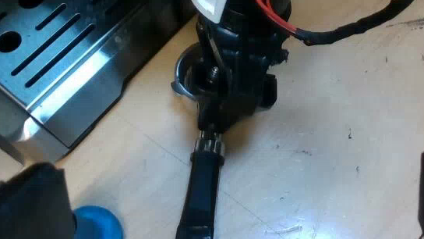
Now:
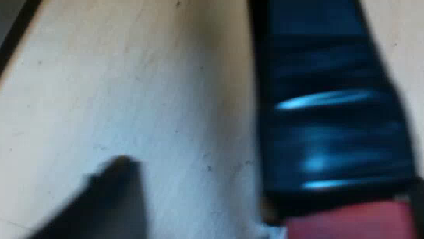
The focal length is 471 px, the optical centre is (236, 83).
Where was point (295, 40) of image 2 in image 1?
moved
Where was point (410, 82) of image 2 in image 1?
out of view
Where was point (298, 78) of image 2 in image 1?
moved
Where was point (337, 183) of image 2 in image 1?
moved
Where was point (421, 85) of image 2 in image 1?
out of view
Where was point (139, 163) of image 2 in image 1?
hidden
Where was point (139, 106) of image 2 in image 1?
hidden
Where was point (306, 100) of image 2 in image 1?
moved
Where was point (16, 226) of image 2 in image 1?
[149, 141]
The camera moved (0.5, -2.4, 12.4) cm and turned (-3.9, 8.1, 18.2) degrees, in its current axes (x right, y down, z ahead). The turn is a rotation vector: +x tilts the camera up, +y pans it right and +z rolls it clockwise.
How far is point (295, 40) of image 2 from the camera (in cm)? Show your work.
Same point in image 1: it moved, so can't triangulate
Depth by eye ≈ 8.0 cm
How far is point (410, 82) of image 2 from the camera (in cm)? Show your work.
Same point in image 1: out of view, so can't triangulate
Depth by eye ≈ 26.5 cm
